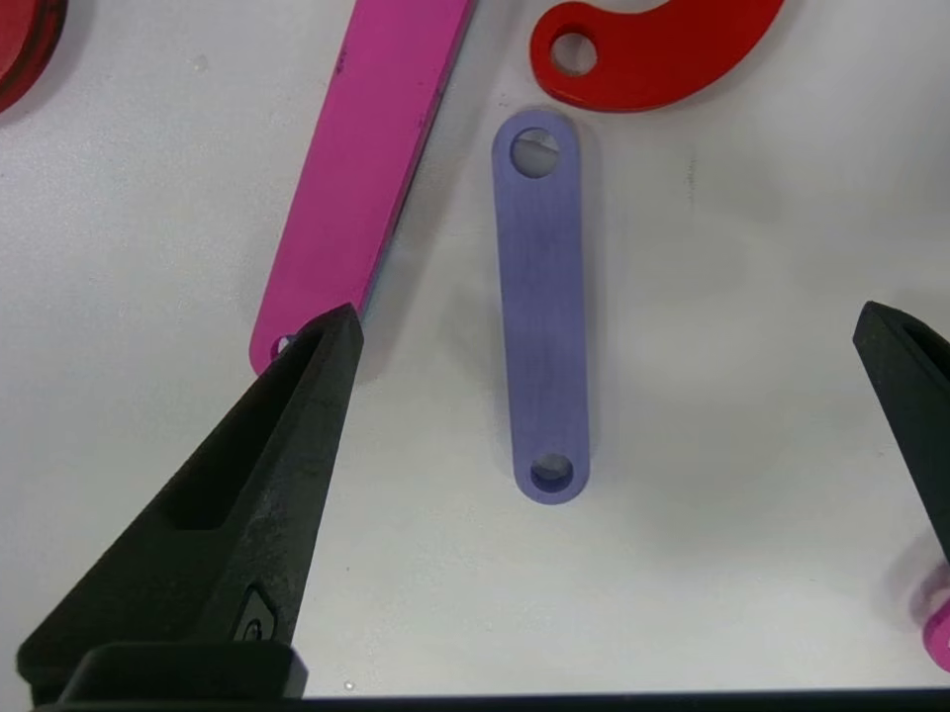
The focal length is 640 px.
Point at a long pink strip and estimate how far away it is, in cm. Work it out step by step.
Pixel: (363, 168)
Edges: (303, 166), (405, 199)
Apparent size = √((405 − 303)² + (199 − 166)²) = 107 px
True size ≈ 2.1 cm
Depth = focal length × true size / apparent size = 640 × 2.1 / 107 = 12.6 cm
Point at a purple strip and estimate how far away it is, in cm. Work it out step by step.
Pixel: (541, 306)
Edges: (534, 108), (550, 504)
Apparent size = √((550 − 534)² + (504 − 108)²) = 396 px
True size ≈ 9.0 cm
Depth = focal length × true size / apparent size = 640 × 9.0 / 396 = 14.5 cm
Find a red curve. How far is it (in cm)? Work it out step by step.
Pixel: (655, 54)
Edges: (528, 56), (745, 56)
Apparent size = 745 − 528 = 217 px
True size ≈ 4.4 cm
Depth = focal length × true size / apparent size = 640 × 4.4 / 217 = 13.0 cm
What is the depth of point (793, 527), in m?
0.161
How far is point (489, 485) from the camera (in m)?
0.157
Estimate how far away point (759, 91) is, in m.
0.136
